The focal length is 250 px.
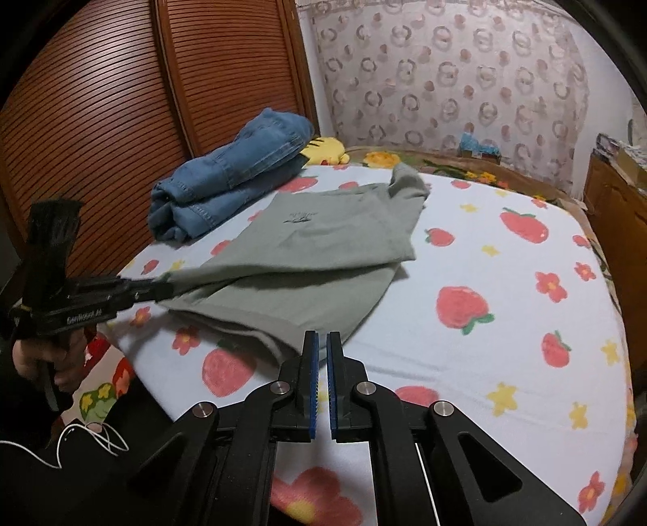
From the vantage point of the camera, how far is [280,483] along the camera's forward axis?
0.379 ft

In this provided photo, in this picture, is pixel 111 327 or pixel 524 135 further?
pixel 524 135

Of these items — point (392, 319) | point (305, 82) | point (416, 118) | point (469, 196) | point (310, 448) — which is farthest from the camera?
point (416, 118)

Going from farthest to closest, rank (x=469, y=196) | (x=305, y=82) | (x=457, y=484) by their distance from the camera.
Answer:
(x=305, y=82)
(x=469, y=196)
(x=457, y=484)

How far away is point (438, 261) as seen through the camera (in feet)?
0.754

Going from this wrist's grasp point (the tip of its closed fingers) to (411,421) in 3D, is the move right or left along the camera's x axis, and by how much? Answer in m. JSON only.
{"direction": "right", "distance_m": 0.027}

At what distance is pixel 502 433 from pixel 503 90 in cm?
220.5

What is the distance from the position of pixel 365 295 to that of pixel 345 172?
0.298 m

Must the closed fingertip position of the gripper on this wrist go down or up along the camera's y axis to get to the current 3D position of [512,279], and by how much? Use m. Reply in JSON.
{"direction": "up", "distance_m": 0.035}

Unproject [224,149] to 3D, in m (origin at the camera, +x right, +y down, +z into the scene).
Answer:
(-0.153, -0.209, 0.371)

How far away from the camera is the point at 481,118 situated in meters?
1.454

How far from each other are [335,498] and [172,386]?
0.499 feet

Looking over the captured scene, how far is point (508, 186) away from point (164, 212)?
55.68 inches

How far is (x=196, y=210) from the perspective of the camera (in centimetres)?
35.2

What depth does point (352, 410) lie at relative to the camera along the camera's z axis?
0.075m

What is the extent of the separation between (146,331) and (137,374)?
0.164 ft

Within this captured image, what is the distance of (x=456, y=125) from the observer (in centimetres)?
162.1

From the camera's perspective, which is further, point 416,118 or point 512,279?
point 416,118

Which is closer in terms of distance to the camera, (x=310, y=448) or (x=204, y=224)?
(x=310, y=448)

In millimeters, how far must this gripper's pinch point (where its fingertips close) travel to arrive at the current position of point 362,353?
55

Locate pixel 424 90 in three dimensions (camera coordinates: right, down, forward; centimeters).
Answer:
(84.4, -150.4, 158.4)

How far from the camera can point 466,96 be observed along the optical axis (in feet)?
4.641

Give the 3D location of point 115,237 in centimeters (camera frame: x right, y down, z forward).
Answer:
(-66.6, -13.4, 66.5)

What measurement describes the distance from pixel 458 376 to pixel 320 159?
3.733 ft

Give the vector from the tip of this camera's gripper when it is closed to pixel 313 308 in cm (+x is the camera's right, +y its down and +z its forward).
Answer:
(-0.6, -1.3, 7.6)

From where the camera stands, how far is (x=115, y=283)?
192 mm

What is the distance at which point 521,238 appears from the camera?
23.8cm
